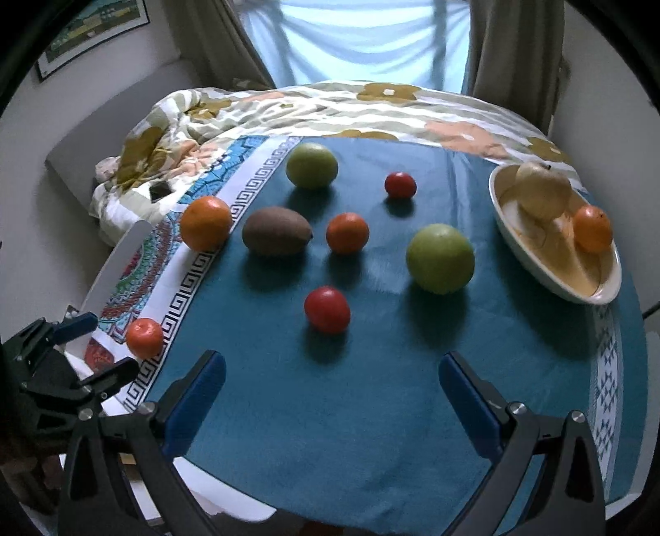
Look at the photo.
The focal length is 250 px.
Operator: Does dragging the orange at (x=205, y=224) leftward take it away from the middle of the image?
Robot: yes
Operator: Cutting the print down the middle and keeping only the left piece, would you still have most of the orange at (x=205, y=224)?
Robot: yes
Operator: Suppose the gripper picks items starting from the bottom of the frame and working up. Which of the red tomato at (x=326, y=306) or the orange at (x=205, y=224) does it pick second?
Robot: the orange
